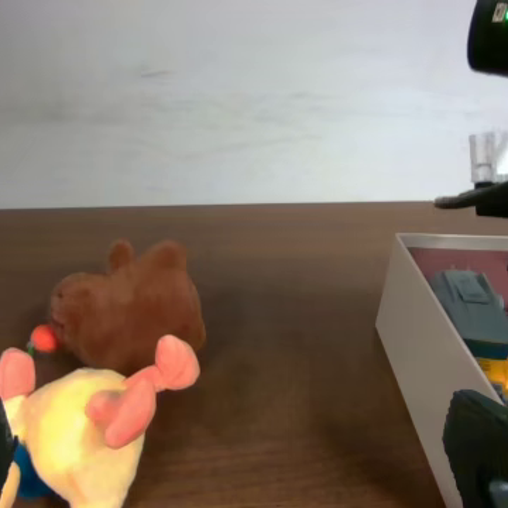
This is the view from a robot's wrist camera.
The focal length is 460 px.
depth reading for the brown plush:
32cm
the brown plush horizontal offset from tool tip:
left: 8cm
